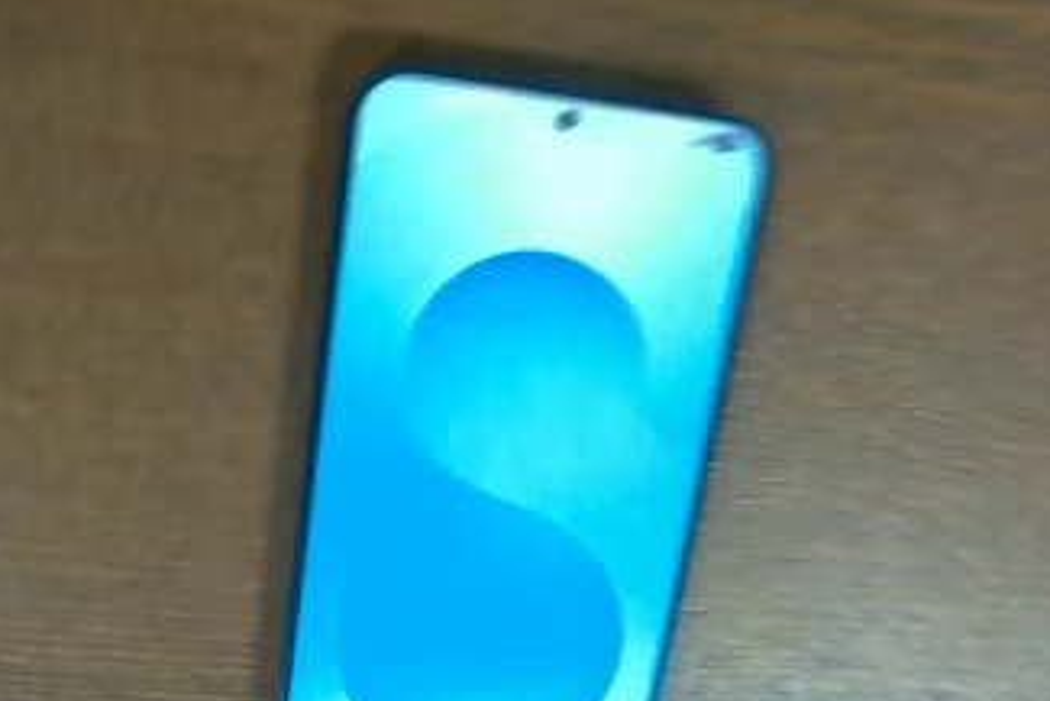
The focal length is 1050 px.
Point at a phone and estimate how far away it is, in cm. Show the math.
Pixel: (550, 211)
Opposite edges: (312, 465), (697, 512)
Size in pixels = sqrt((697 - 312)^2 + (512 - 465)^2) = 388 px
Physical size: about 7.4 cm
Depth = focal length * physical size / size in pixels = 1050 * 7.4 / 388 = 20.0 cm
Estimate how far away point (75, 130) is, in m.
0.185
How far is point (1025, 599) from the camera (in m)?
0.222
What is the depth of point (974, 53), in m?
0.195
